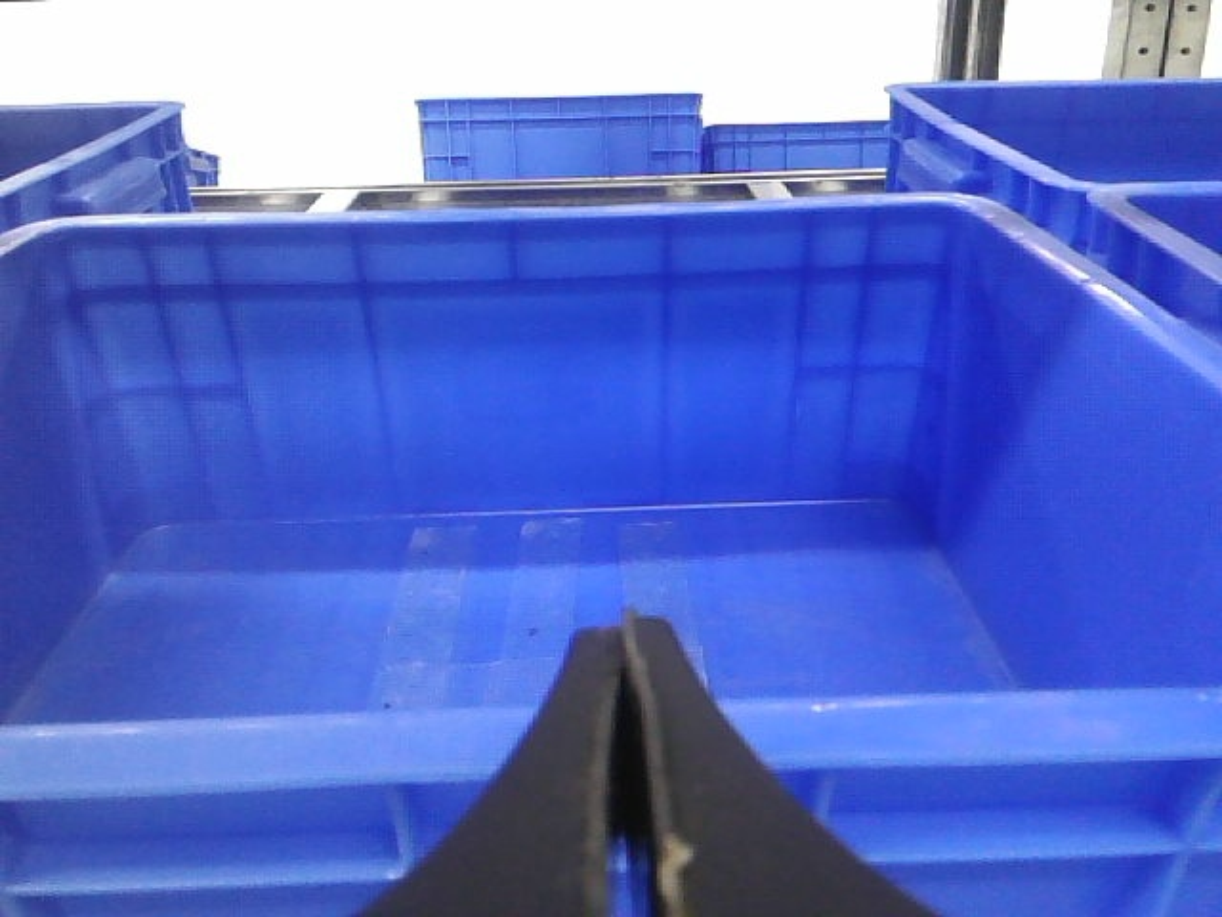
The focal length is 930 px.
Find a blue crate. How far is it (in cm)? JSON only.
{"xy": [579, 134], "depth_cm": 107.9}
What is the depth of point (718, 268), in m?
0.410
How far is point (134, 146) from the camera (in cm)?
58.1
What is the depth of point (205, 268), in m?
0.405
